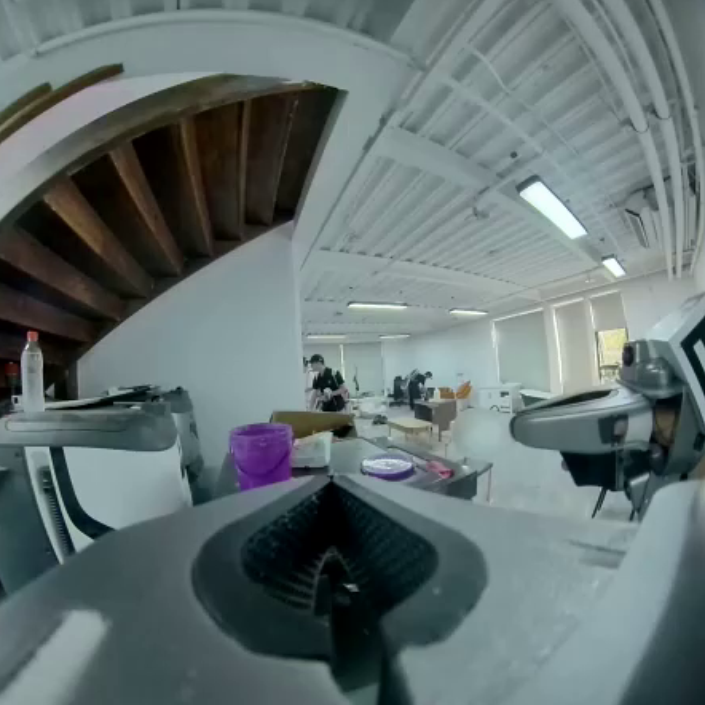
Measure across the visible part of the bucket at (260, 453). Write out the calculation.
True span ≈ 15.4 cm
Edges: (231, 460), (293, 449)
Span in the image = √((293 - 231)² + (460 - 449)²) = 63 px
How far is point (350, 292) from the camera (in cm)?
399.0
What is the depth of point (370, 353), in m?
5.13
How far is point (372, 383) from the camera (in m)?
5.10
